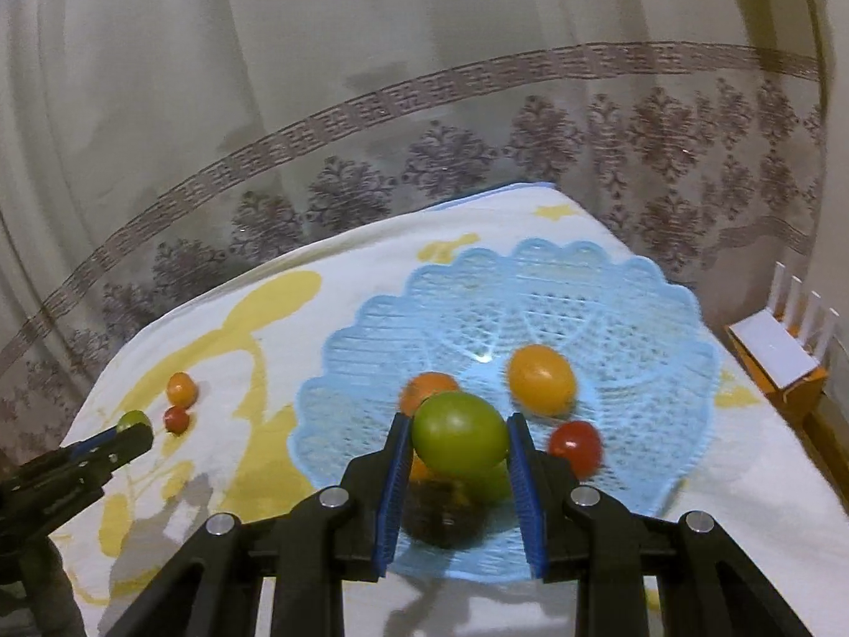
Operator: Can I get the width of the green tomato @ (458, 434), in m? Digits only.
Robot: 0.028
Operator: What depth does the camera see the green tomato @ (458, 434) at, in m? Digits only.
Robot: 0.110
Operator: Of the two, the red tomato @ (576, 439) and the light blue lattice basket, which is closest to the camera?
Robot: red tomato
